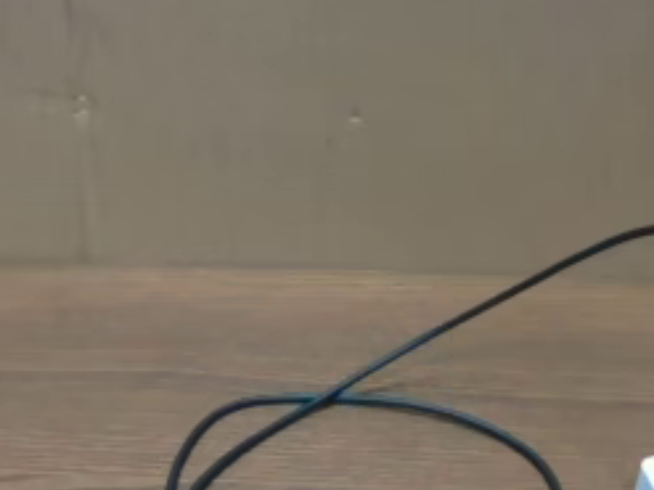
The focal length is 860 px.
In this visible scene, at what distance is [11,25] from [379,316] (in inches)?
12.58

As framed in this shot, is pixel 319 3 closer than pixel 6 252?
Yes

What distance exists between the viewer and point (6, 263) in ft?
2.09

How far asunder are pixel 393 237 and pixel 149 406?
242mm

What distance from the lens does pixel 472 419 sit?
17.96 inches

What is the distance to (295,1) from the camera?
57.8 cm

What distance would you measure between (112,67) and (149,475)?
12.05 inches

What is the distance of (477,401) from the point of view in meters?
0.48

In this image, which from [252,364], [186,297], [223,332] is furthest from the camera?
[186,297]

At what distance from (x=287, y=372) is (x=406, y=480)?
0.12 m

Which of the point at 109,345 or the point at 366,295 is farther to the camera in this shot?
the point at 366,295

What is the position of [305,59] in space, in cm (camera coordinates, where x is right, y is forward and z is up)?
(-1.6, 59.1, 12.5)

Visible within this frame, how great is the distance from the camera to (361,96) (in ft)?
1.96

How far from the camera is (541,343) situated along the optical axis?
1.783ft

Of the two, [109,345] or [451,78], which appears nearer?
[109,345]

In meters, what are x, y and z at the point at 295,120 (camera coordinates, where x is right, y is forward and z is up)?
(-0.023, 0.604, 0.086)

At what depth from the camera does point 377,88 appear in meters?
0.60

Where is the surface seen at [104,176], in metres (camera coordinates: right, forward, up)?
(-0.163, 0.620, 0.050)

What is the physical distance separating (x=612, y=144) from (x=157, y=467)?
1.260 feet

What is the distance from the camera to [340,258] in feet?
2.10

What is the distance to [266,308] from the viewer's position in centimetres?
57.6

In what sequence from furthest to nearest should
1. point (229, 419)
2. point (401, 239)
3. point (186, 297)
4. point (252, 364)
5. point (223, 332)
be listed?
point (401, 239) > point (186, 297) > point (223, 332) > point (252, 364) > point (229, 419)

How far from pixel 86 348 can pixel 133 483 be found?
14.3 centimetres
